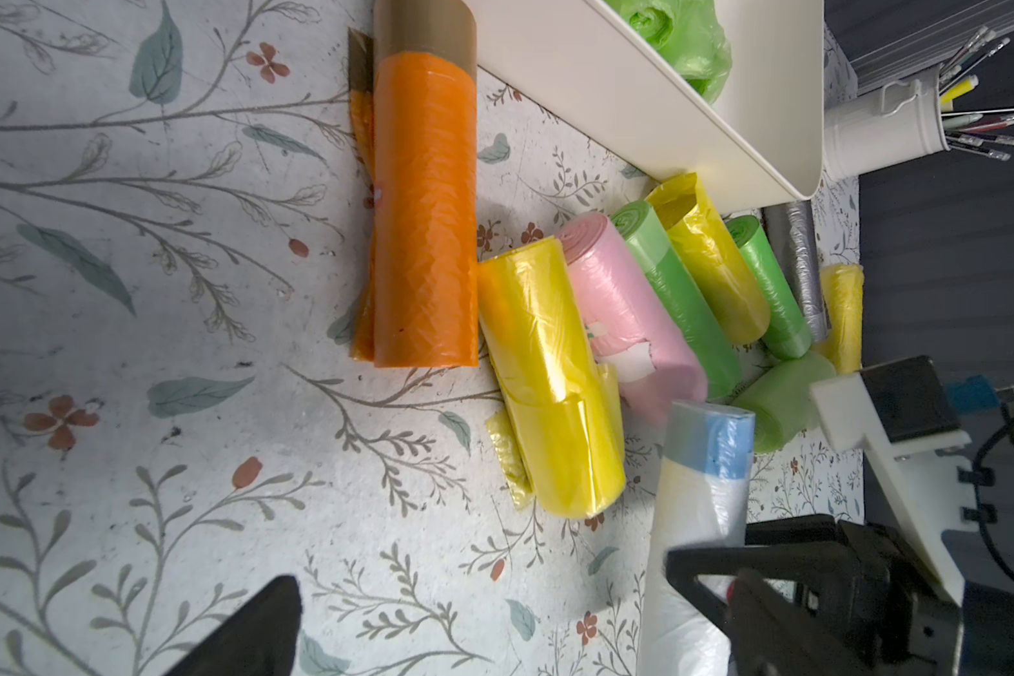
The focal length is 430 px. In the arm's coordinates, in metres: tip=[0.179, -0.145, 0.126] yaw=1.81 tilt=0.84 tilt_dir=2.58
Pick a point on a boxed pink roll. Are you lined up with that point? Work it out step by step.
Boxed pink roll: pixel (634, 332)
Going straight down, the gripper lands at: (344, 495)
Error right in the picture ≈ 0.141 m
Error up in the picture ≈ 0.070 m
Picture right, in the arm's axes = (cos(yaw), sin(yaw)) = (cos(1.81), sin(1.81)) = (-0.237, 0.972)
Picture up, in the arm's axes = (-sin(yaw), cos(yaw)) = (-0.972, -0.237)
Move = error right × picture right + error up × picture up = 0.141 × (-0.237, 0.972) + 0.070 × (-0.972, -0.237) = (-0.101, 0.120) m
Target = tip + move = (0.179, -0.145) + (-0.101, 0.120) = (0.078, -0.025) m
Distance to move = √((-0.101)² + 0.120²) = 0.157 m
Lined up (within 0.02 m)? 0.157 ≥ 0.02, so no
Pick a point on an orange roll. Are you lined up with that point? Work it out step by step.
Orange roll: pixel (423, 290)
Going straight down, the gripper lands at: (344, 495)
Error right in the picture ≈ 0.017 m
Error up in the picture ≈ 0.078 m
Picture right, in the arm's axes = (cos(yaw), sin(yaw)) = (cos(1.81), sin(1.81)) = (-0.237, 0.972)
Picture up, in the arm's axes = (-sin(yaw), cos(yaw)) = (-0.972, -0.237)
Move = error right × picture right + error up × picture up = 0.017 × (-0.237, 0.972) + 0.078 × (-0.972, -0.237) = (-0.080, -0.002) m
Target = tip + move = (0.179, -0.145) + (-0.080, -0.002) = (0.099, -0.147) m
Distance to move = √((-0.080)² + (-0.002)²) = 0.080 m
Lined up (within 0.02 m)? 0.080 ≥ 0.02, so no
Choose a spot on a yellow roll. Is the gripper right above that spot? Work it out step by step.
Yellow roll: pixel (694, 225)
Going straight down, the gripper lands at: (344, 495)
Error right in the picture ≈ 0.203 m
Error up in the picture ≈ 0.139 m
Picture right, in the arm's axes = (cos(yaw), sin(yaw)) = (cos(1.81), sin(1.81)) = (-0.237, 0.972)
Picture up, in the arm's axes = (-sin(yaw), cos(yaw)) = (-0.972, -0.237)
Move = error right × picture right + error up × picture up = 0.203 × (-0.237, 0.972) + 0.139 × (-0.972, -0.237) = (-0.183, 0.164) m
Target = tip + move = (0.179, -0.145) + (-0.183, 0.164) = (-0.004, 0.019) m
Distance to move = √((-0.183)² + 0.164²) = 0.246 m
Lined up (within 0.02 m)? 0.246 ≥ 0.02, so no
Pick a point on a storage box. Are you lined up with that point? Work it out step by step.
Storage box: pixel (557, 42)
Going straight down, the gripper lands at: (344, 495)
Error right in the picture ≈ 0.077 m
Error up in the picture ≈ 0.194 m
Picture right, in the arm's axes = (cos(yaw), sin(yaw)) = (cos(1.81), sin(1.81)) = (-0.237, 0.972)
Picture up, in the arm's axes = (-sin(yaw), cos(yaw)) = (-0.972, -0.237)
Move = error right × picture right + error up × picture up = 0.077 × (-0.237, 0.972) + 0.194 × (-0.972, -0.237) = (-0.207, 0.029) m
Target = tip + move = (0.179, -0.145) + (-0.207, 0.029) = (-0.028, -0.116) m
Distance to move = √((-0.207)² + 0.029²) = 0.209 m
Lined up (within 0.02 m)? 0.209 ≥ 0.02, so no
